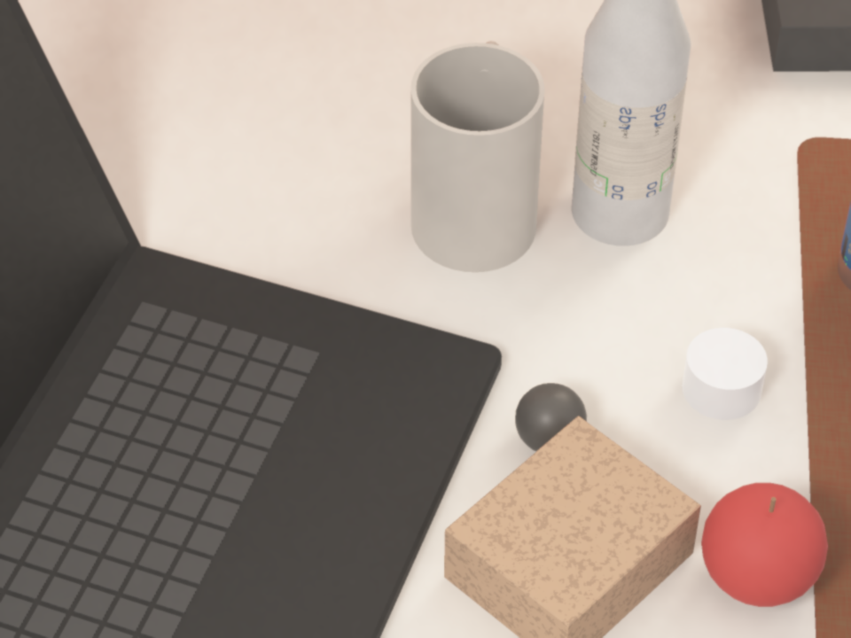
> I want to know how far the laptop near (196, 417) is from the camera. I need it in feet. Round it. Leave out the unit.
4
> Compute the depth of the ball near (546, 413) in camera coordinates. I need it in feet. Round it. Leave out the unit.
4
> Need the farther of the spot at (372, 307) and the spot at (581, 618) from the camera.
spot at (372, 307)
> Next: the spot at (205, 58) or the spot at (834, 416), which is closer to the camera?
spot at (834, 416)
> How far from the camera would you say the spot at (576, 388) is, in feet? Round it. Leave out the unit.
4
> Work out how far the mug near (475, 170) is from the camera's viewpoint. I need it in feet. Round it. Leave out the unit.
4
